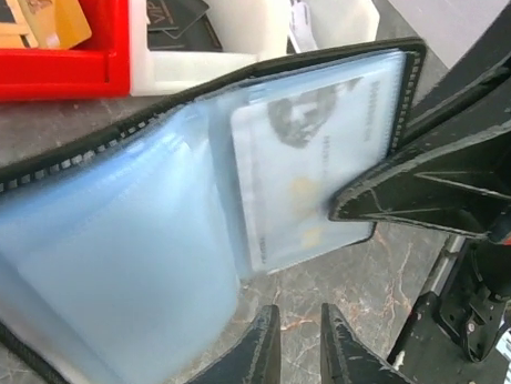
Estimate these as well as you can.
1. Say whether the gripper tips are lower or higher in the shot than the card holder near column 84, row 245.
Lower.
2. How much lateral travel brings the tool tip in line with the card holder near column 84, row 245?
0.058 m left.
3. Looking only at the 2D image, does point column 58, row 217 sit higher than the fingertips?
Yes.
